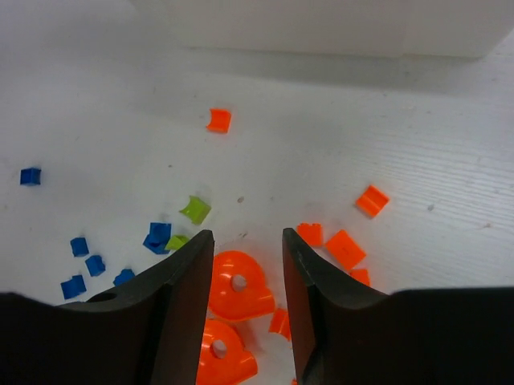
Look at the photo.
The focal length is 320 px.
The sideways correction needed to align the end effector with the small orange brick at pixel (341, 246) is 58 millimeters to the right.
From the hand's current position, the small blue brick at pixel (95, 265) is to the left.
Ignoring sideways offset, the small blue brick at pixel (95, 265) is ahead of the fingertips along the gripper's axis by 46 millimeters.
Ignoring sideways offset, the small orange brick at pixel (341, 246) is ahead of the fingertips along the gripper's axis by 22 millimeters.
